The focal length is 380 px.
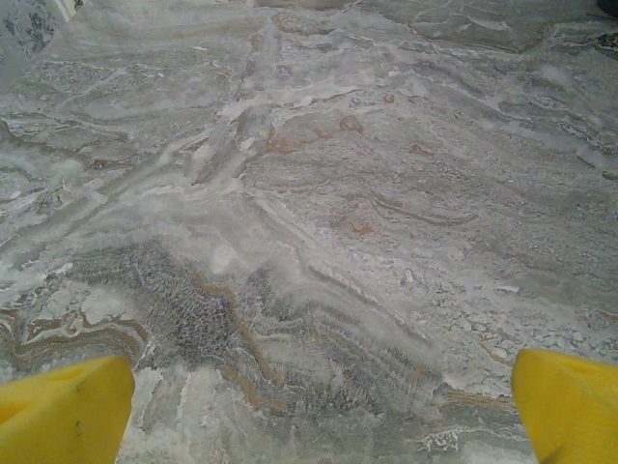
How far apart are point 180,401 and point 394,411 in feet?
0.25

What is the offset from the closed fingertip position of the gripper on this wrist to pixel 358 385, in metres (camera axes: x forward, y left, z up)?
(0.046, -0.015, -0.021)

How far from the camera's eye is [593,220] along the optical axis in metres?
0.18

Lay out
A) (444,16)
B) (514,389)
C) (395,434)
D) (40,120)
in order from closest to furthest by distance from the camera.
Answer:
1. (514,389)
2. (395,434)
3. (40,120)
4. (444,16)

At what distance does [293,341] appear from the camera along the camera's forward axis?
149mm

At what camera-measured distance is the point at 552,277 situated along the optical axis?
0.16 metres

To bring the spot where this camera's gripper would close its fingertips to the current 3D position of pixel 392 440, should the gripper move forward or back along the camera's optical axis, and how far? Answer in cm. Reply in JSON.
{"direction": "forward", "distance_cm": 3.5}

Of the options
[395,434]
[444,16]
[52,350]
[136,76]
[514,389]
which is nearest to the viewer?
[514,389]

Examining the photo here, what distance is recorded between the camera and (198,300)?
16.1 cm

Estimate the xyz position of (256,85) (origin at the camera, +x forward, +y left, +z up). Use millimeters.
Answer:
(246, 37, 96)

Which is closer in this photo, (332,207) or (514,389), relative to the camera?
(514,389)

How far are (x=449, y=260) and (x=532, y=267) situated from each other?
0.04m

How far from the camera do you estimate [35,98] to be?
248mm

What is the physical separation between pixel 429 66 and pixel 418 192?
0.370 feet

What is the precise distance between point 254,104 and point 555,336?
19.8 centimetres

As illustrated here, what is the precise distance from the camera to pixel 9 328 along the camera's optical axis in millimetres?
156

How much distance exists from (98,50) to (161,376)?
25.5cm

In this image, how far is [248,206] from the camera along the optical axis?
18.9 cm

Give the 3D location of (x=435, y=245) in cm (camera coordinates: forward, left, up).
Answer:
(17.2, -5.6, -0.6)

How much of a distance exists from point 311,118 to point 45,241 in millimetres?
153

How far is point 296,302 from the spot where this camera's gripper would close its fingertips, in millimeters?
66

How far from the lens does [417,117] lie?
0.22 meters

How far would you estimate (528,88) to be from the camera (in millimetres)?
235

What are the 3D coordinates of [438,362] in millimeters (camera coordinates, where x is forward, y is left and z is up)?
(142, -47, -49)

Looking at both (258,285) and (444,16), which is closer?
(258,285)

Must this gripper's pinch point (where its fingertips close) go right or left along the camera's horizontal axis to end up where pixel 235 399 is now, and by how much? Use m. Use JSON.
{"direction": "left", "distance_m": 0.030}

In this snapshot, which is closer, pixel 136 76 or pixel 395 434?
pixel 395 434
